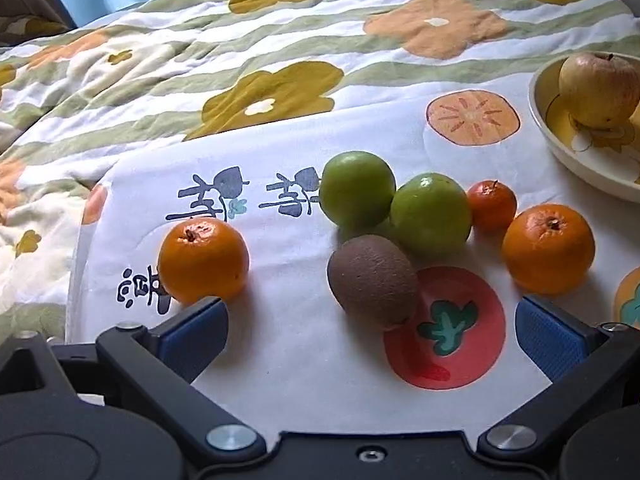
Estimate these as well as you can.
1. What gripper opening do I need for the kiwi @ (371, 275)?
approximately 4.7 cm
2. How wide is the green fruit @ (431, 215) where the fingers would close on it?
approximately 4.9 cm
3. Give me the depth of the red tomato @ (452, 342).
approximately 26.9 cm
